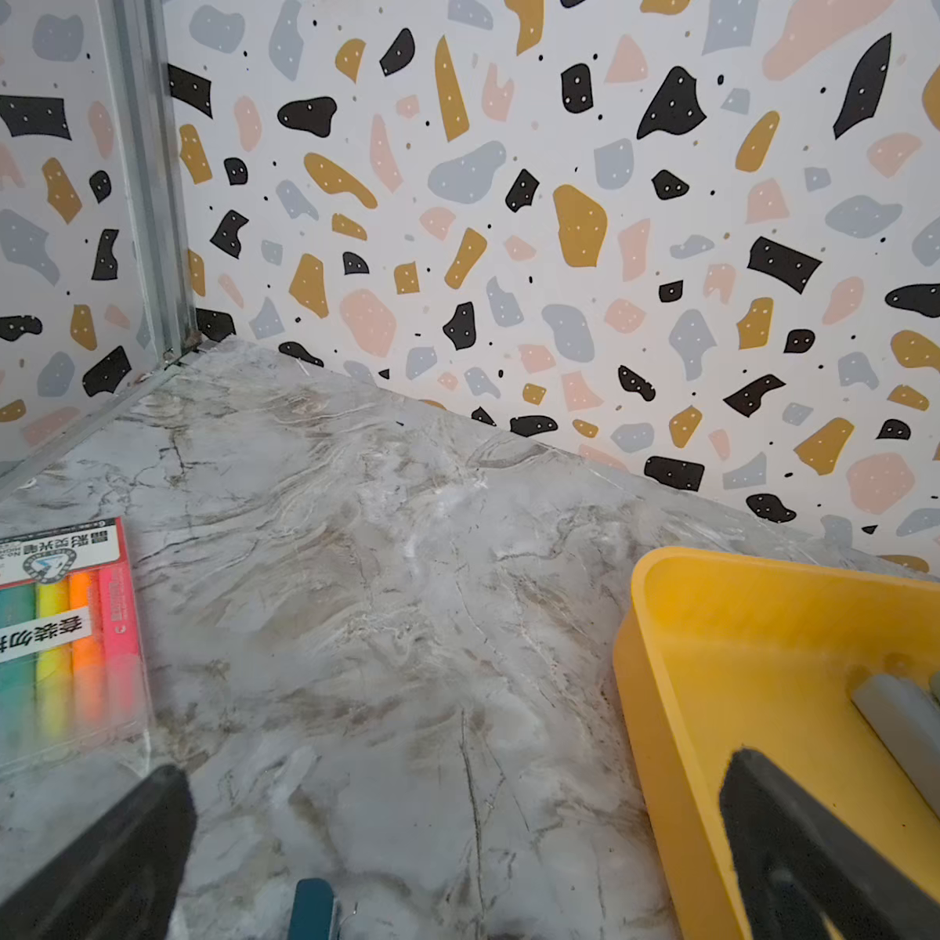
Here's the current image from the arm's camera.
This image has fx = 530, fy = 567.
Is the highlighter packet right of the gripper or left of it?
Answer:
Left
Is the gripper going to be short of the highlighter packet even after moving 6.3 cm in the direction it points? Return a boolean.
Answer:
True
